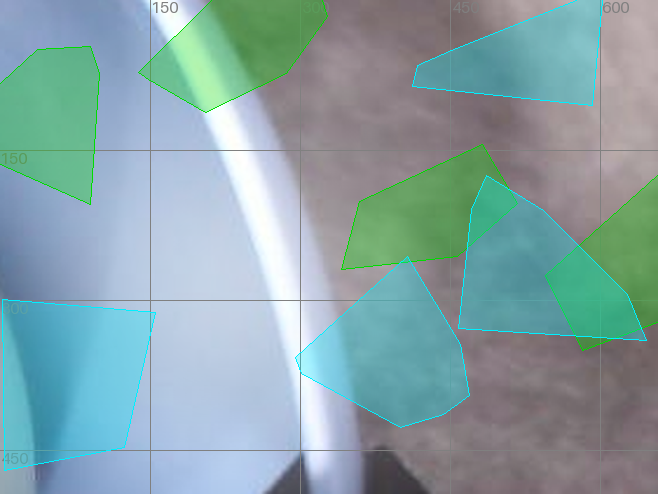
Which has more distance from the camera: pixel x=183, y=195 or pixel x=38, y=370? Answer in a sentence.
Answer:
That would be pixel x=38, y=370.
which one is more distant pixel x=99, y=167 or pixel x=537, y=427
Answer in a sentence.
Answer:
Pixel x=99, y=167, it's more distant.
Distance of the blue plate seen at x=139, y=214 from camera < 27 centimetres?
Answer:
Yes
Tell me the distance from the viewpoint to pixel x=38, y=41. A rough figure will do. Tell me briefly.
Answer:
About 14 centimetres from the camera.
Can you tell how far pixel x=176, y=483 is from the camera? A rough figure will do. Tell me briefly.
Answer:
About 14 centimetres.
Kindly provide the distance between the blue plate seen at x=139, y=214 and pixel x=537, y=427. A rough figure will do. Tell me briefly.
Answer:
Straight line: 6 centimetres.
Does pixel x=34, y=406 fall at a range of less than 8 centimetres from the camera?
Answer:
No
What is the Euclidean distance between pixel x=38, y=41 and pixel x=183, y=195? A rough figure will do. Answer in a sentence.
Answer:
I'd say 3 centimetres.
